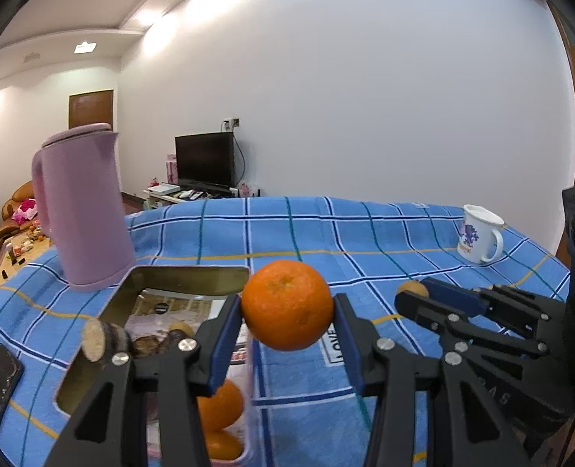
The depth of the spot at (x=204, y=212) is 40.6 centimeters.
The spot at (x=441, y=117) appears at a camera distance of 99.6 centimeters.
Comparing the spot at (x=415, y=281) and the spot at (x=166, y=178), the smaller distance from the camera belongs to the spot at (x=415, y=281).
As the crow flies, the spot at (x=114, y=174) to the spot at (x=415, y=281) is 39.1 centimeters.
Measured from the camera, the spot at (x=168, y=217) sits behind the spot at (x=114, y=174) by 12.1 centimeters.
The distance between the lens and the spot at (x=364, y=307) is 26.3 centimeters.
